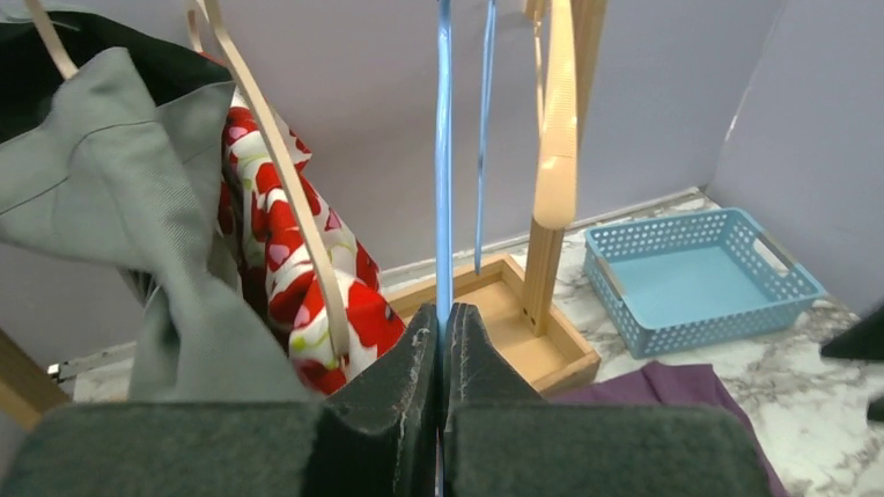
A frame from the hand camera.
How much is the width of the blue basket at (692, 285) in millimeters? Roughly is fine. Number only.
307
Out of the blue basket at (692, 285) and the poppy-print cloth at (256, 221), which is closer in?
poppy-print cloth
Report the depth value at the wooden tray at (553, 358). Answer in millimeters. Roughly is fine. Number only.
704
